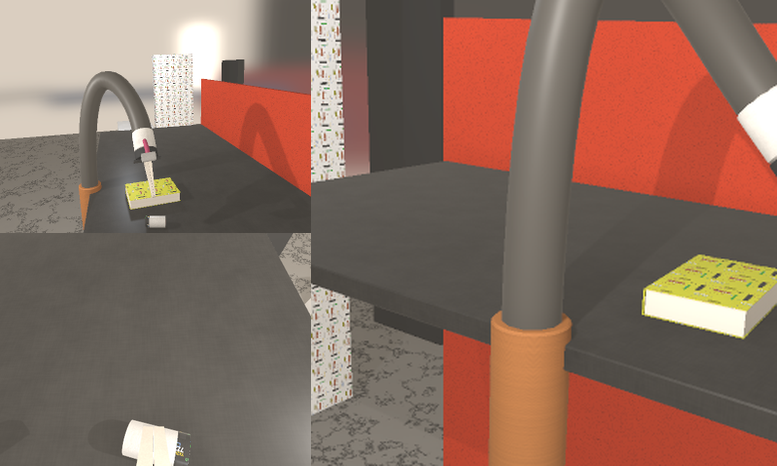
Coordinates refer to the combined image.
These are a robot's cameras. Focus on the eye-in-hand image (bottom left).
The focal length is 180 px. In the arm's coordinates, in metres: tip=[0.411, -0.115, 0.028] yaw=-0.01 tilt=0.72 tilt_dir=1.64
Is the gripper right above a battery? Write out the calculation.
Battery: pixel (174, 444)
Going straight down, the gripper lands at: (159, 437)
Error right in the picture ~ 0.013 m
Error up in the picture ~ -0.006 m
Picture right, in the arm's axes = (cos(yaw), sin(yaw)) = (cos(-0.01), sin(-0.01)) = (1.000, -0.010)
Picture up, in the arm's axes = (-sin(yaw), cos(yaw)) = (0.010, 1.000)
Move = error right * picture right + error up * picture up = 0.013 * (1.000, -0.010) + (-0.006) * (0.010, 1.000) = (0.013, -0.006) m
Goal = tip + move = (0.411, -0.115) + (0.013, -0.006) = (0.424, -0.121) m
Distance to move = sqrt(0.013**2 + (-0.006)**2) = 0.014 m
Lined up (within 0.02 m)? 0.014 < 0.02, so yes
